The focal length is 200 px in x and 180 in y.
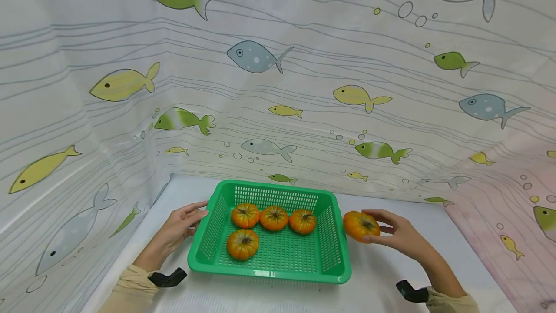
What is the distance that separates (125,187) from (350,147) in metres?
0.585

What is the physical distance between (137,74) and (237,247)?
0.443 meters

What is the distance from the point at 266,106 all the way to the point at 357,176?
1.299 ft

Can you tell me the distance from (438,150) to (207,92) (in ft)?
2.171

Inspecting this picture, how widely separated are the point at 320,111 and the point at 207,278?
529mm

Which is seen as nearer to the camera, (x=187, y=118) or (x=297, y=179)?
(x=187, y=118)

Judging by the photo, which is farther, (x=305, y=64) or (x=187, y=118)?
(x=187, y=118)

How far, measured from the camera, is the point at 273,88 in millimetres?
498

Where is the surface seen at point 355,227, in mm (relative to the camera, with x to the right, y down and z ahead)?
(168, 180, 464)

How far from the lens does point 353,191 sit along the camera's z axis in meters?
0.740

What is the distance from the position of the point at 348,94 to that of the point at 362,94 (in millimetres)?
39

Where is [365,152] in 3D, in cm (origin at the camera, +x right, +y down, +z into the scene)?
(25.4, -1.5, 62.2)

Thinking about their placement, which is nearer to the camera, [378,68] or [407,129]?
[378,68]

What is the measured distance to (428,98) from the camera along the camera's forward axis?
51.4cm

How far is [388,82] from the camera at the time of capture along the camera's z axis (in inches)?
19.34

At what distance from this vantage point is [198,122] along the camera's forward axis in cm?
54.7

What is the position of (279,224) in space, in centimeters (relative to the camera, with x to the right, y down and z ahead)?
(-0.7, 20.9, 56.6)

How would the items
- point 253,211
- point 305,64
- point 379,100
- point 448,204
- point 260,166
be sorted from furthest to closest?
point 448,204 > point 260,166 > point 253,211 > point 379,100 > point 305,64

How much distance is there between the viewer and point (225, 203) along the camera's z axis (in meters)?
0.593

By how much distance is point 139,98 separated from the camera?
0.372 metres

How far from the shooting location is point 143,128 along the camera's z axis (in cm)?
42.1

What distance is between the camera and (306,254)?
21.71 inches

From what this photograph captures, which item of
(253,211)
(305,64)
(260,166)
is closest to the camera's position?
(305,64)
